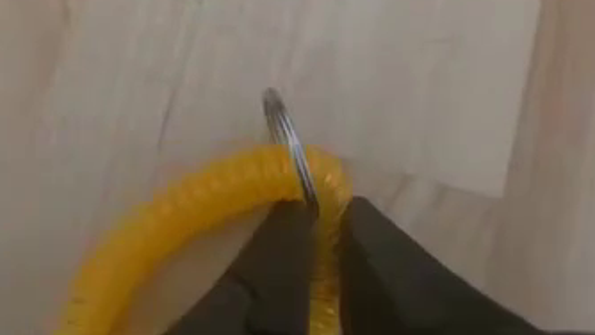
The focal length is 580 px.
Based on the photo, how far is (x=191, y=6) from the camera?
109 mm

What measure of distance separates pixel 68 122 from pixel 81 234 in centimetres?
2.1

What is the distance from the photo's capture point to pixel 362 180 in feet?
0.365

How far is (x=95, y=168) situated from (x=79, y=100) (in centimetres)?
1.3

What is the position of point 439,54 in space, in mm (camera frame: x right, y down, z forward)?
(28, -22, 114)

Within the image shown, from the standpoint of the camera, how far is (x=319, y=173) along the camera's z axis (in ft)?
0.334

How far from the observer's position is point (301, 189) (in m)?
0.100

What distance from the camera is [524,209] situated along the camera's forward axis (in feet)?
0.376

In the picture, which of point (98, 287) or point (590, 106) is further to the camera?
point (590, 106)

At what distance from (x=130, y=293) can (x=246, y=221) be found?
0.023 m

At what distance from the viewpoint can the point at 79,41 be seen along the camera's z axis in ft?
0.348

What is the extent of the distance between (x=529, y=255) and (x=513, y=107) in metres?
0.029

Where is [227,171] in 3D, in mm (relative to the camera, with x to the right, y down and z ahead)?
(-12, 1, 100)

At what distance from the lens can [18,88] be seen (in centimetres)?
10.4

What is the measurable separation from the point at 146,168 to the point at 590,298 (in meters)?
0.088

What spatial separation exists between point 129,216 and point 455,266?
0.062 m

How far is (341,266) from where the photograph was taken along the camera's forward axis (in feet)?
0.294

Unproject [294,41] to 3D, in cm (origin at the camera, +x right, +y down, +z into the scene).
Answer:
(-0.1, -2.4, 11.1)

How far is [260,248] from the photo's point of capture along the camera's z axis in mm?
82
